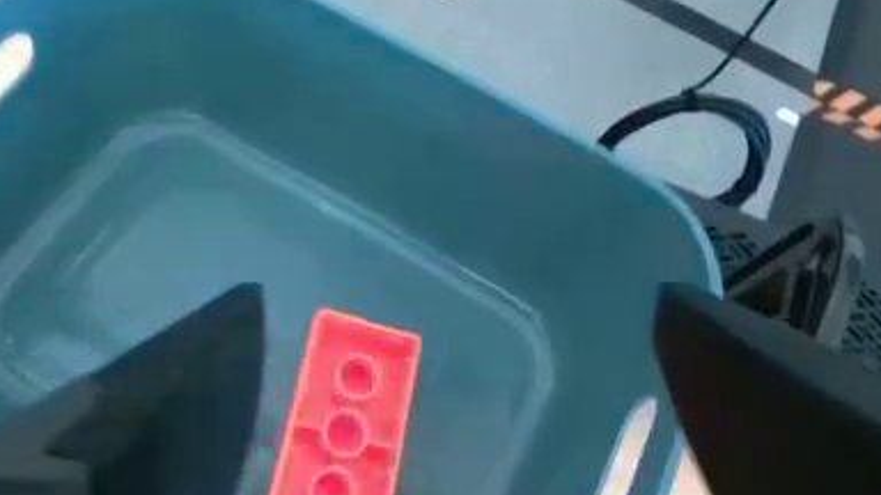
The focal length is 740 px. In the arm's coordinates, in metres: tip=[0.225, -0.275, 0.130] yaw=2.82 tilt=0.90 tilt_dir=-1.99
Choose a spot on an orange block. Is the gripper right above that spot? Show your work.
Orange block: at (338, 434)
Where the gripper would land: (380, 444)
Gap right in the image ≈ -0.010 m
Gap up in the image ≈ 0.003 m
Image right, in the arm's axes = (cos(yaw), sin(yaw)) = (cos(2.82), sin(2.82)) = (-0.949, 0.316)
Image up, in the arm's axes = (-sin(yaw), cos(yaw)) = (-0.316, -0.949)
Move = gap right × image right + gap up × image up = -0.010 × (-0.949, 0.316) + 0.003 × (-0.316, -0.949) = (0.009, -0.006) m
Goal = tip + move = (0.225, -0.275) + (0.009, -0.006) = (0.234, -0.281) m
Distance to move = √(0.009² + (-0.006)²) = 0.011 m
Lined up (within 0.02 m)? 0.011 < 0.02, so yes
